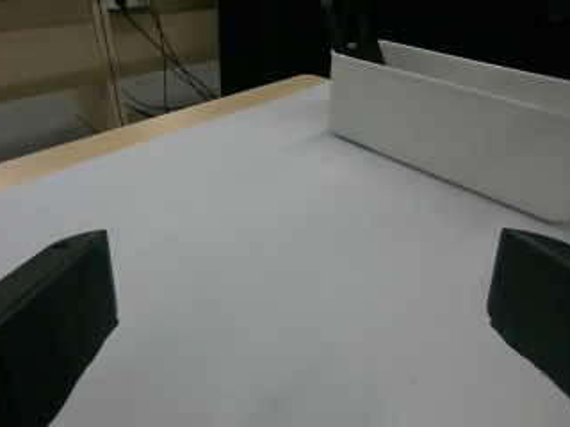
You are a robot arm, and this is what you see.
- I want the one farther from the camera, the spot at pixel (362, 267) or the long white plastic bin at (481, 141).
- the long white plastic bin at (481, 141)
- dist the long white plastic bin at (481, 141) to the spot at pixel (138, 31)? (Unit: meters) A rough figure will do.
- 1.59m
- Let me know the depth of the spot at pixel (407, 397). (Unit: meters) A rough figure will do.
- 0.21m
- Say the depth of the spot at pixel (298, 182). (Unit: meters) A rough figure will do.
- 0.38m
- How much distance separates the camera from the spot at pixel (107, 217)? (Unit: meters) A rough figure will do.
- 0.31m
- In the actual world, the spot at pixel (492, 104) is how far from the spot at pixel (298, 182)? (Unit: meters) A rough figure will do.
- 0.18m
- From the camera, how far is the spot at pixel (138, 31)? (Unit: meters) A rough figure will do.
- 1.55m
